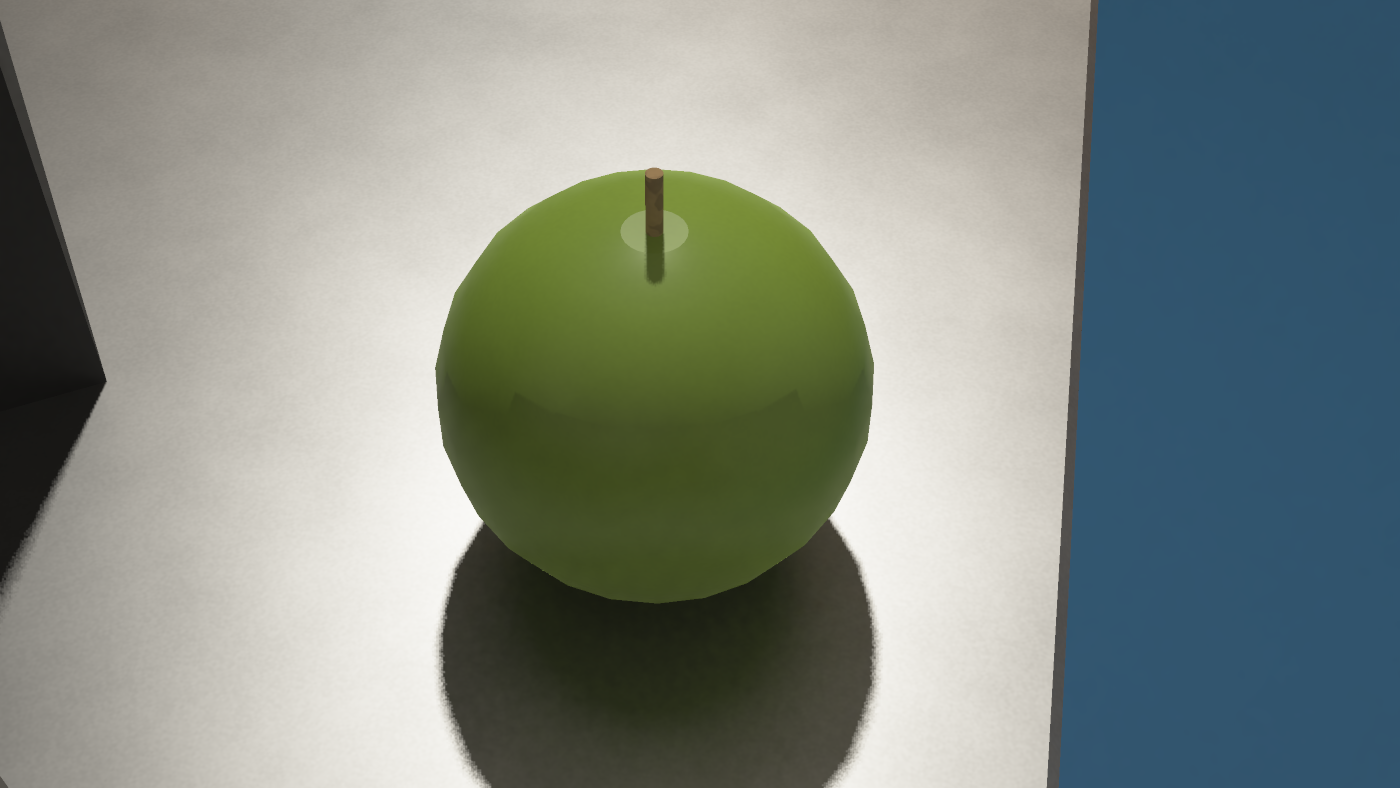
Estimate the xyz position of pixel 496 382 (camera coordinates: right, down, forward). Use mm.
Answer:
(-28, -2, 230)

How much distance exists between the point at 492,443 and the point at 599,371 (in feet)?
0.066

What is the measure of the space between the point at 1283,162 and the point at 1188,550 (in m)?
0.532

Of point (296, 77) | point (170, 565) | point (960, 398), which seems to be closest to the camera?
point (170, 565)

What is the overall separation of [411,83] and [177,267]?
7.1 centimetres

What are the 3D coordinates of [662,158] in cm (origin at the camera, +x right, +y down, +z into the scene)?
(-0.8, -4.8, 34.3)

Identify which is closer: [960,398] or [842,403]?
[842,403]

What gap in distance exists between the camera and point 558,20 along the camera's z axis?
0.378 m

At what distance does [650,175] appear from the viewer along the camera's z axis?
22.6cm

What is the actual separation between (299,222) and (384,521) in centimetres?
8.0

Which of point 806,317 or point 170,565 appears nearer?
point 806,317

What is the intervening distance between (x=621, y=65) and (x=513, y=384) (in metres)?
0.155

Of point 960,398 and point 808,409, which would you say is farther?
point 960,398

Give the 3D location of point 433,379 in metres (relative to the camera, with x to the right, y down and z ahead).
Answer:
(-0.047, -0.003, 0.298)

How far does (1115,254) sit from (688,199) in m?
1.386

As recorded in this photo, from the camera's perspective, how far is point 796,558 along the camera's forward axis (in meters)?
0.271

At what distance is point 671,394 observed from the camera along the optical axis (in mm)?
223

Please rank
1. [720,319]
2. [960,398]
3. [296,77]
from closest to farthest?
[720,319]
[960,398]
[296,77]

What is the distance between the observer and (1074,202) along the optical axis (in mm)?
335

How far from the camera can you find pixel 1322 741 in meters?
1.199

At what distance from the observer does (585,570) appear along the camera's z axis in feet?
0.782

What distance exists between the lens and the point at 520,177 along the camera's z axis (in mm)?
338

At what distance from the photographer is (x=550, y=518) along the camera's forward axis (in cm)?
23.2
